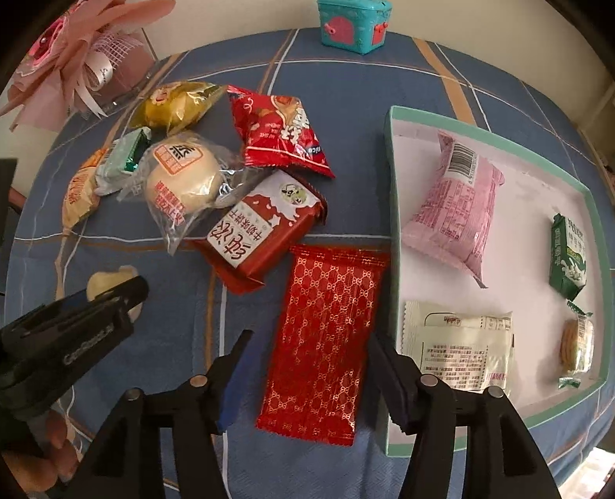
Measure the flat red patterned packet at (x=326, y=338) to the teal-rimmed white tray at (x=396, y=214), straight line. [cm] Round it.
8 centimetres.

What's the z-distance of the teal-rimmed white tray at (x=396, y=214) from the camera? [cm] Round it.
13 centimetres.

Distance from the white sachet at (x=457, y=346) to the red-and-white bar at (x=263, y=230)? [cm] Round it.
13 centimetres.

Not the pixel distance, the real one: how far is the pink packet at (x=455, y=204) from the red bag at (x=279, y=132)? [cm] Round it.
11 centimetres.

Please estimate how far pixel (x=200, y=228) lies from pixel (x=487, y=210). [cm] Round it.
19 centimetres.

